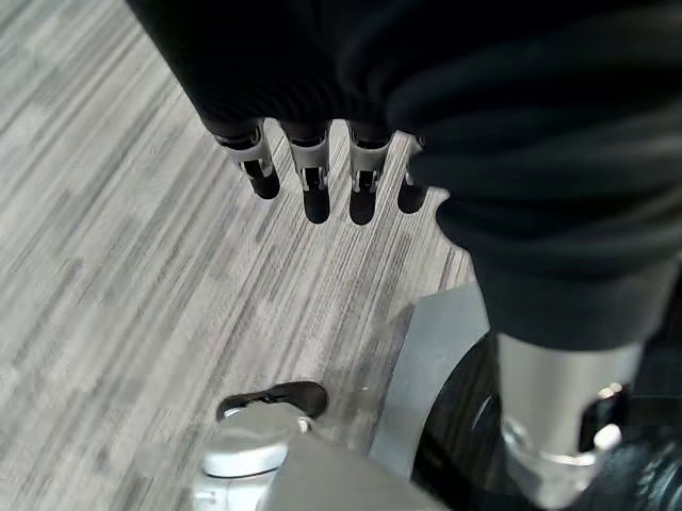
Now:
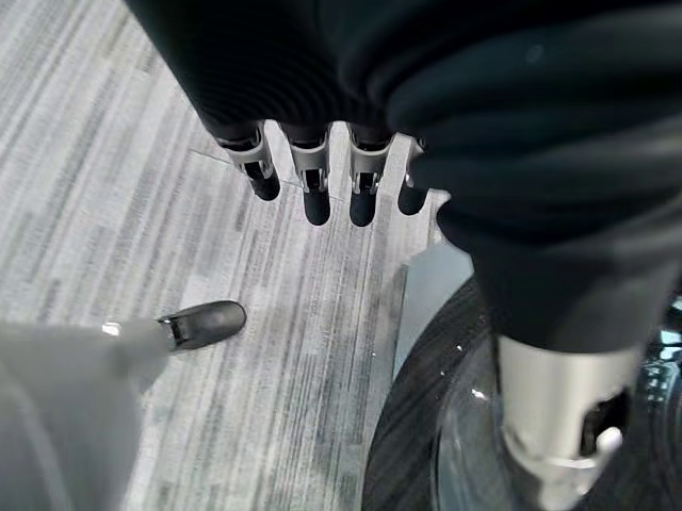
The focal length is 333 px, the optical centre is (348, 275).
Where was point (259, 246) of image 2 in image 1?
[273, 260]
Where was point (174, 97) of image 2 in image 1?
hidden
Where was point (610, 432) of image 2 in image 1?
on the gripper
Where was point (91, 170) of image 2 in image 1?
[133, 162]
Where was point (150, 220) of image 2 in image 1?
[177, 218]
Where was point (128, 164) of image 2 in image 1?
[168, 162]
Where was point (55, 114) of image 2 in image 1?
[112, 105]
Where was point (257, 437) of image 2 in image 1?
hidden
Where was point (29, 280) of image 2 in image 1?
[54, 255]
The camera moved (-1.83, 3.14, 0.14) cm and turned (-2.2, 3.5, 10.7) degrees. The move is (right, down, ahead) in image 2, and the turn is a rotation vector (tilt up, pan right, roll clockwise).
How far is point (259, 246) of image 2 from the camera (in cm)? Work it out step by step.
Match in image 1: (273, 260)
Lens distortion: small
Without the rotation = (273, 260) rotated by (2.2, -3.5, -10.7) degrees = (249, 263)
Shift in y = 263 − 246 = 17 px
Pixels from centre = 263 − 275 = -12 px
Depth = (focal length × move down − pixels from centre × move ahead) ÷ shift = (333 × 3.14 − (-12) × 0.14) ÷ 17 = (1045.62 − (-1.68)) ÷ 17 = 1047.3 ÷ 17 = 61.6 cm
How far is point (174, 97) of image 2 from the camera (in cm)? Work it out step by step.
Match in image 1: hidden, so can't triangulate
Depth by eye ≈ 63.1 cm
